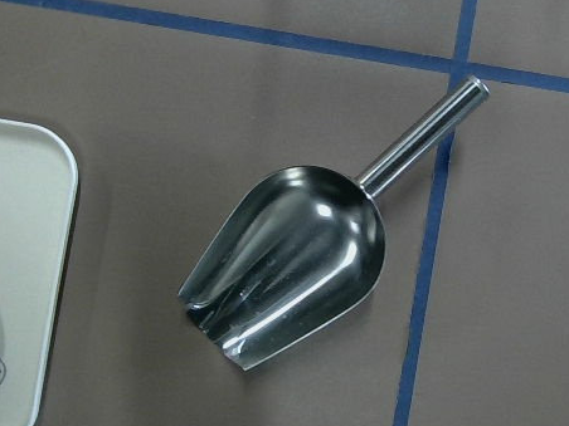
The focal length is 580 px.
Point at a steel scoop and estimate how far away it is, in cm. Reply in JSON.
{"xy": [296, 256], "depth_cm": 37.1}
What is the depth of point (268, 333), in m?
0.38
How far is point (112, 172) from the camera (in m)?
0.40
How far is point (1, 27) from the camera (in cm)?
39.5
